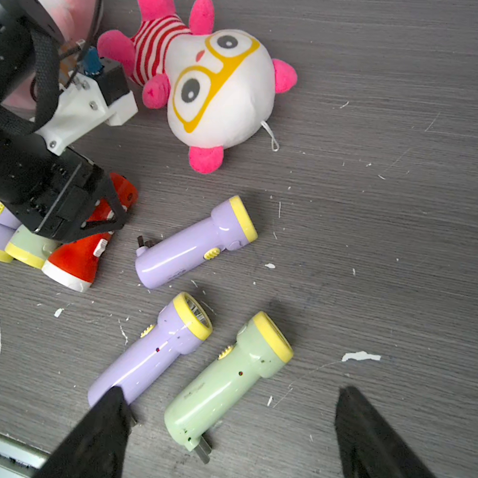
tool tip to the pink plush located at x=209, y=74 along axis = 25.4 centimetres
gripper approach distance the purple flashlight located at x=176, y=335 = 14.4 centimetres
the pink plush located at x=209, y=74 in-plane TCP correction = left 3.0 centimetres, up 6.1 centimetres
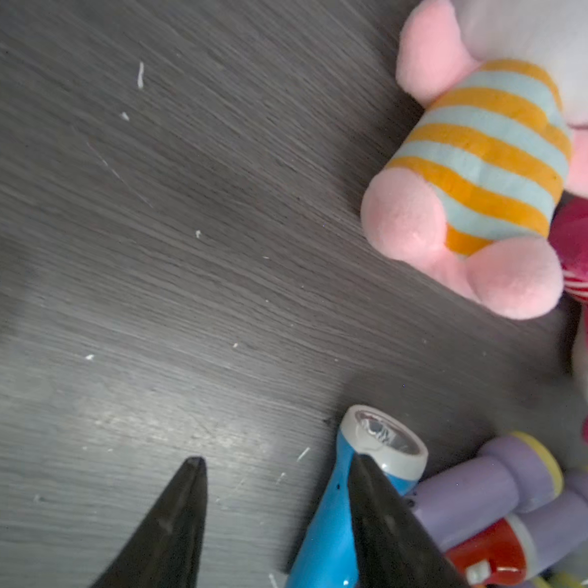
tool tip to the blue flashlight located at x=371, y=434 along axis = 6.7 centimetres
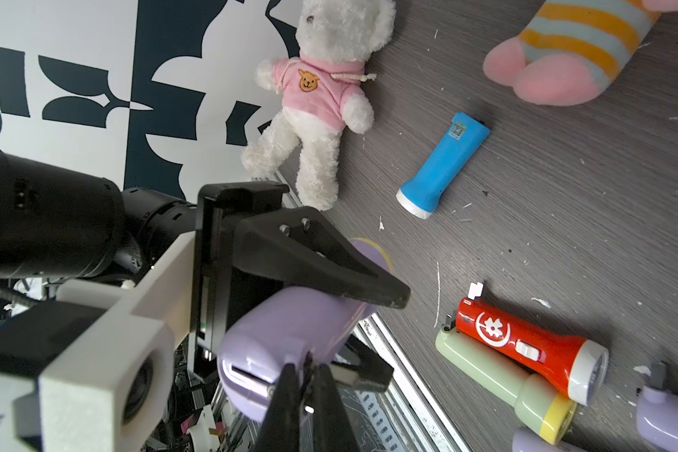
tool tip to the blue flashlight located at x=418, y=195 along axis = 25.9 centimetres
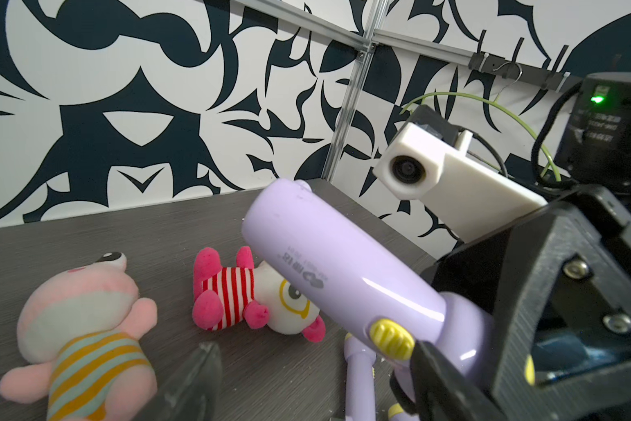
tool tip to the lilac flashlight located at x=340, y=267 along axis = 2.1 centimetres
